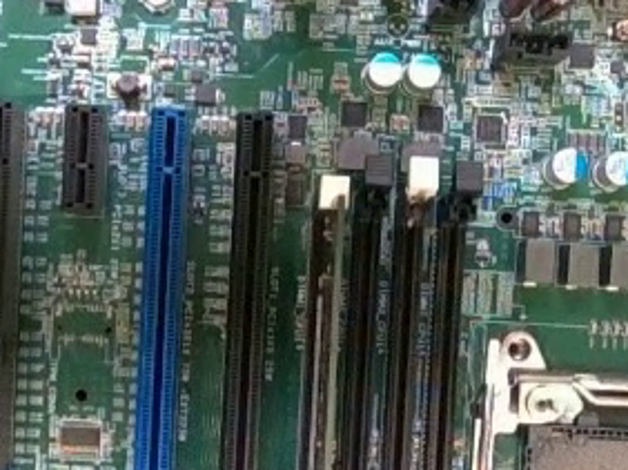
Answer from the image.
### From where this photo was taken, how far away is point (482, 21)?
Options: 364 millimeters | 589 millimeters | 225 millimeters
225 millimeters

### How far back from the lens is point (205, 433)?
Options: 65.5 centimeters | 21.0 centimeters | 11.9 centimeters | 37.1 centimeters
21.0 centimeters

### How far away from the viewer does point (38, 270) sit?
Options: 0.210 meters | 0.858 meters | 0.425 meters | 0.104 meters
0.210 meters

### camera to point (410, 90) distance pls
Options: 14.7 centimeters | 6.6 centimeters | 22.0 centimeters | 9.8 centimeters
22.0 centimeters

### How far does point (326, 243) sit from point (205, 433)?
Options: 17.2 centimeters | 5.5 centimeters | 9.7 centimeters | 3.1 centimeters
5.5 centimeters

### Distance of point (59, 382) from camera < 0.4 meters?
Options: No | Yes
Yes

